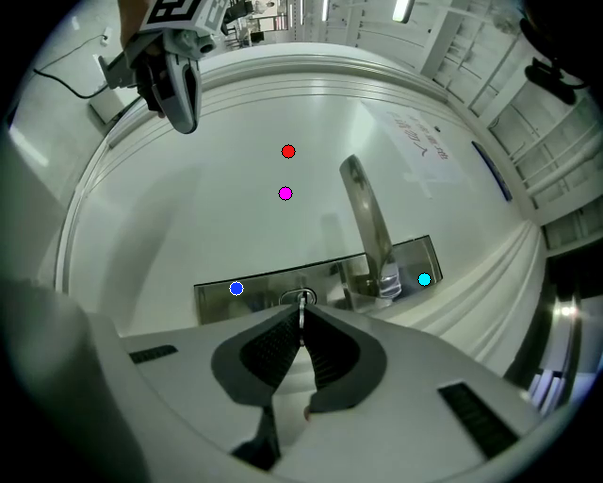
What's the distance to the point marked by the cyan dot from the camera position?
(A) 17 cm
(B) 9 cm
A
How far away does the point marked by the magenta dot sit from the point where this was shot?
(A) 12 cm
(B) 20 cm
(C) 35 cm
B
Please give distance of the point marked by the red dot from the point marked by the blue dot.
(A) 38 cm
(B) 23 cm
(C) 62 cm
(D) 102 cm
B
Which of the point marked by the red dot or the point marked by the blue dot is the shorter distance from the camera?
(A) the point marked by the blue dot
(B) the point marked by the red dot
A
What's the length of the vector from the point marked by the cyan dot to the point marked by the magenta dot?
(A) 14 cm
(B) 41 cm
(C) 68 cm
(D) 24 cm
D
